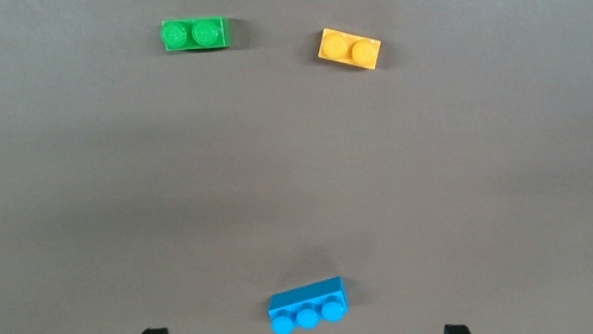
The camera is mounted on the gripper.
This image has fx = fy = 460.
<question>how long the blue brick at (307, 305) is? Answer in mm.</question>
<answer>about 101 mm</answer>
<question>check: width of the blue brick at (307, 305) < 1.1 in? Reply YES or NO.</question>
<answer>NO</answer>
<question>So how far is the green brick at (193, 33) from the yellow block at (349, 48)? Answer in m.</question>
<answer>about 0.161 m</answer>
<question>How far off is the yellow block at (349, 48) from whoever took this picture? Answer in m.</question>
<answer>about 0.493 m</answer>
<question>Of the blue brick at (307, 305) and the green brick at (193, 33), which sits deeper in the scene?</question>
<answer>the blue brick</answer>
